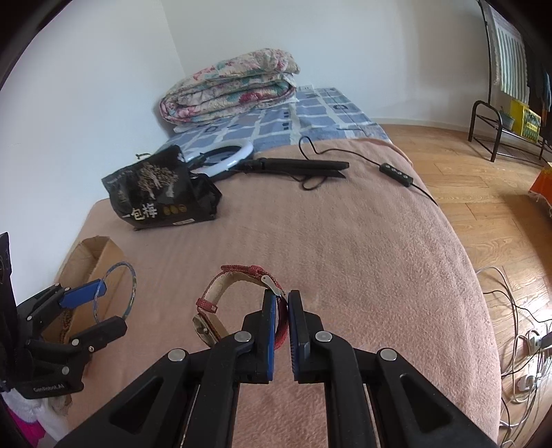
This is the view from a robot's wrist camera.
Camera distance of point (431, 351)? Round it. About 6 in from the camera.
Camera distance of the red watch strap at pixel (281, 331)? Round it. About 4 in from the camera.
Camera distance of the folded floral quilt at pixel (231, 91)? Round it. About 34 in from the camera.
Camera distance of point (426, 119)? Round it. About 47 in from the camera.
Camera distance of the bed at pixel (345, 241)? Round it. About 10 in from the camera.
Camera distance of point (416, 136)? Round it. About 44 in from the camera.
